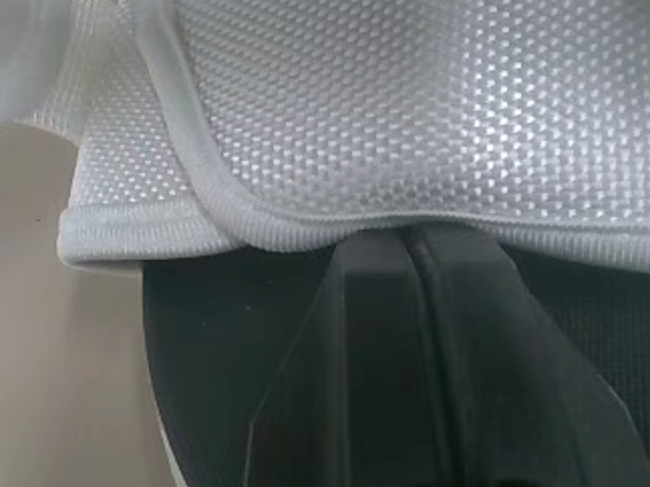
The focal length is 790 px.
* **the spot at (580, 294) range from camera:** 8.8 cm
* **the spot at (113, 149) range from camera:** 11.3 cm
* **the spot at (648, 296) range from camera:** 8.6 cm
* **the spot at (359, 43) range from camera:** 9.9 cm
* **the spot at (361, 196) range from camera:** 9.1 cm
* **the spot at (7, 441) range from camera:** 13.4 cm
